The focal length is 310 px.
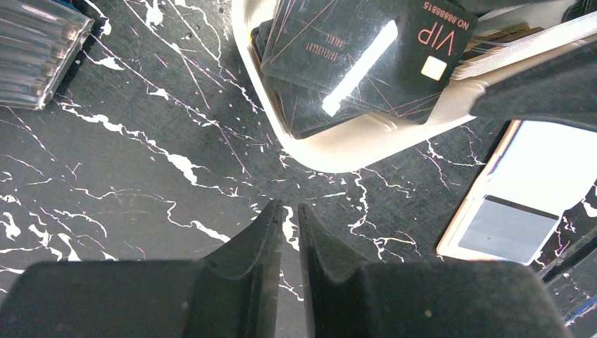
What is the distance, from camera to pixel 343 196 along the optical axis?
9.78 inches

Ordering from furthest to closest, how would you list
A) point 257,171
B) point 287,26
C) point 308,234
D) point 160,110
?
point 257,171, point 160,110, point 287,26, point 308,234

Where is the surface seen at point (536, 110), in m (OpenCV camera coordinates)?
(0.087, -0.022, 0.107)

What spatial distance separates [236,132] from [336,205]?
3.93 inches

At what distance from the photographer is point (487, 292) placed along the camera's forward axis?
1.22 inches

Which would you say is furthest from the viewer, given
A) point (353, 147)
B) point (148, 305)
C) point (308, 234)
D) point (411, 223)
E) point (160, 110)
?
point (411, 223)

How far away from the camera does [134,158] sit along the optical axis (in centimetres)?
21.5

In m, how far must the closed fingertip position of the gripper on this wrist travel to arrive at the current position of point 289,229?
0.110

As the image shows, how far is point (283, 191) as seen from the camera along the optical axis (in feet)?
0.788

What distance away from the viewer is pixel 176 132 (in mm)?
212

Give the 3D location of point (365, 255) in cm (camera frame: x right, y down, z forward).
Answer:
(6.6, 7.5, 27.5)

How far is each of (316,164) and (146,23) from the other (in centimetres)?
13.8

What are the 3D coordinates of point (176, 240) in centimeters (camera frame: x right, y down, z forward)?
(-9.4, 5.5, 24.5)

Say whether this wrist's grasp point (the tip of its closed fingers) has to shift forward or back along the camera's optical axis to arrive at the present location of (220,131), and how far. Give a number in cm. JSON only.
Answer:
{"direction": "forward", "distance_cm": 6.6}

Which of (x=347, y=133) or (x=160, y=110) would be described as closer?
(x=347, y=133)

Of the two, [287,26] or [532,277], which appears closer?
[532,277]

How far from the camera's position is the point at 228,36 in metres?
0.193

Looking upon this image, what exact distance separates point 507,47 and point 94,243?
1.005 feet

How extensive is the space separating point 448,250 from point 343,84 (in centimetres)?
21.2

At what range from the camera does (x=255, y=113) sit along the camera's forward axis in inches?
8.42

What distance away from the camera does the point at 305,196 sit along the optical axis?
244mm

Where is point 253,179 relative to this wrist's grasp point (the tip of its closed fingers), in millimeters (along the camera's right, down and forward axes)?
(-27, -12, 83)

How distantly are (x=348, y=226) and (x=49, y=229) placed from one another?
9.20 inches

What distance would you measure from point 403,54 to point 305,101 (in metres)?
0.050

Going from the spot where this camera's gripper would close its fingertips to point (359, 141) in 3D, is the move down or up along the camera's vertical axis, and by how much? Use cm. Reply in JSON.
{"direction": "up", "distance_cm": 3.3}

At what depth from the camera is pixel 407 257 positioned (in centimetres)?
28.3

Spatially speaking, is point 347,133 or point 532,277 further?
point 347,133
